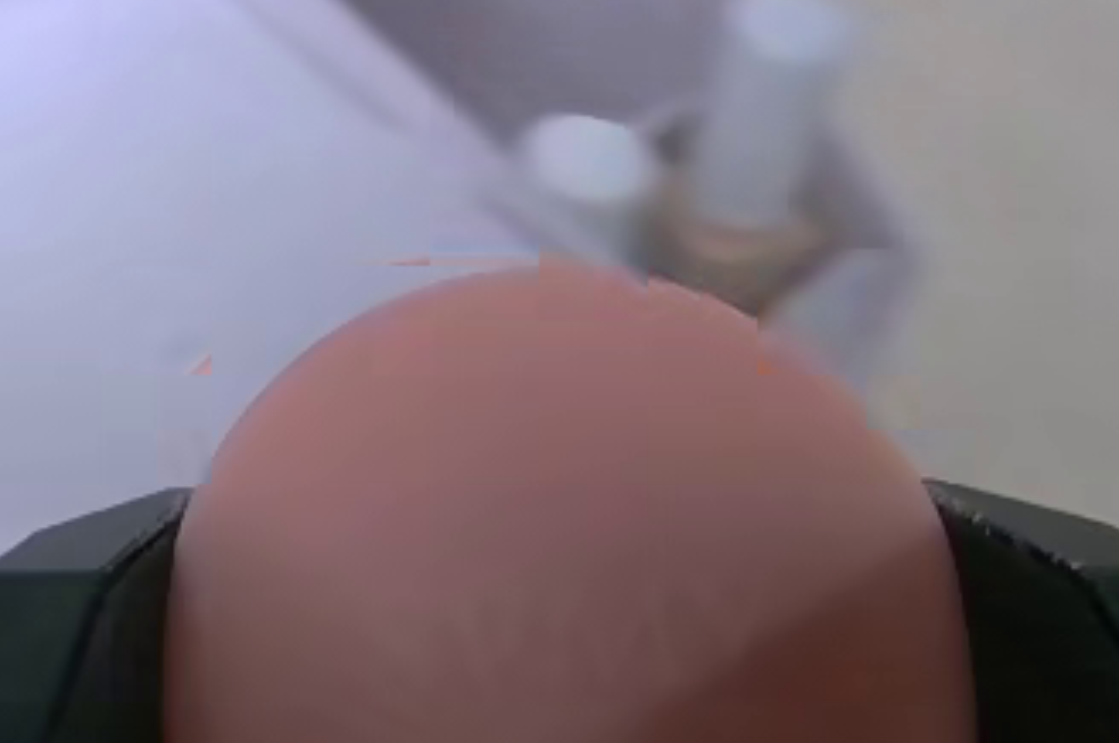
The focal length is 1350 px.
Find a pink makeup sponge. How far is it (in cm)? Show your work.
Location: (571, 717)
Opposite edges: (168, 681), (967, 681)
Size in pixels = 967 − 168 = 799 px
Actual size ≈ 5.0 cm
Distance = focal length × actual size ÷ size in pixels = 1350 × 5.0 ÷ 799 = 8.4 cm
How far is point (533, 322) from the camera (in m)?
0.09
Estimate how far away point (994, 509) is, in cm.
8.9
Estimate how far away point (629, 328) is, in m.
0.09
